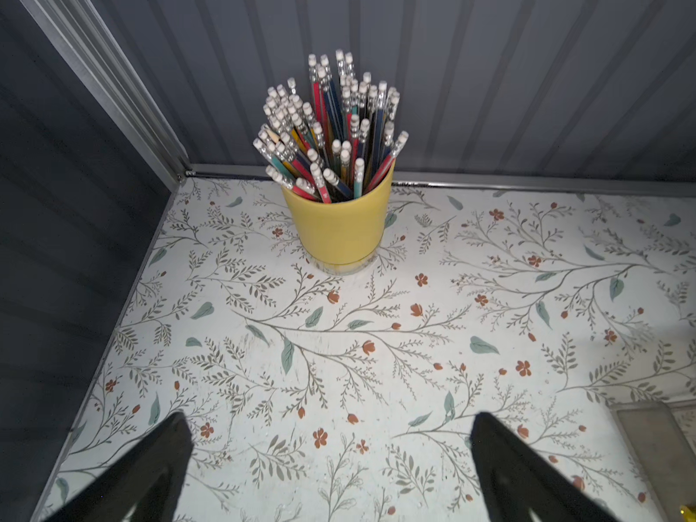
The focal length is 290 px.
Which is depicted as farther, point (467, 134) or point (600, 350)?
point (467, 134)

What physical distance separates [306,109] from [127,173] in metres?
0.333

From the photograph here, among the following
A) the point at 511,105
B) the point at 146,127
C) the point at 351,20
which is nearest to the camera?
the point at 351,20

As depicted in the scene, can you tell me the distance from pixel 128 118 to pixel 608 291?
64.8 cm

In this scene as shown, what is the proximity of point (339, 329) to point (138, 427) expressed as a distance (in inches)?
9.93

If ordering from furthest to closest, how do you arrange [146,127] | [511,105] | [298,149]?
[146,127] > [511,105] > [298,149]

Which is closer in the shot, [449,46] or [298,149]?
[298,149]

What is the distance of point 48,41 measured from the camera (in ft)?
0.962

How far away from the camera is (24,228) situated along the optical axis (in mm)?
291

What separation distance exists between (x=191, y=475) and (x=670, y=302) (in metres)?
0.568

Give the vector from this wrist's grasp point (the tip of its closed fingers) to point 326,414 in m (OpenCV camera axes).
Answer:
(-0.019, 0.108, 0.226)

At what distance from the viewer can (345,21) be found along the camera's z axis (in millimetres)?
302

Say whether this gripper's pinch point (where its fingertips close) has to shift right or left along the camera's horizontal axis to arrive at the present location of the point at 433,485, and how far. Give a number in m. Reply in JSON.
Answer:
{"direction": "right", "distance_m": 0.089}

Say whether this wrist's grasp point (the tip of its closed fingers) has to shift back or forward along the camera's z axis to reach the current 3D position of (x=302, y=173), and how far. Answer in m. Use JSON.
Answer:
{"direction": "forward", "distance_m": 0.159}

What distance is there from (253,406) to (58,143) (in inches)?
14.21

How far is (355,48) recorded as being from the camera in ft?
1.060

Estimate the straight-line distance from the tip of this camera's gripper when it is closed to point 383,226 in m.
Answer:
0.258

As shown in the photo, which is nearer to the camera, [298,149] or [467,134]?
[298,149]

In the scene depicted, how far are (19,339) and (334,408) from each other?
35.0 cm

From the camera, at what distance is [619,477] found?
294 millimetres

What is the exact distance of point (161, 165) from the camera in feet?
1.447

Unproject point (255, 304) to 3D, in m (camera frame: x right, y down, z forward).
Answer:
(-0.122, 0.053, 0.378)

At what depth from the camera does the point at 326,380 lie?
1.102 ft

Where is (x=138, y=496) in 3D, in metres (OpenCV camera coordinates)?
(-0.050, 0.053, 0.067)

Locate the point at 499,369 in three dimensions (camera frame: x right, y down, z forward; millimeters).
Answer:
(167, 113, 338)

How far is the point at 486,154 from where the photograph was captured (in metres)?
0.430

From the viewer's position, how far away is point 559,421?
0.315 metres
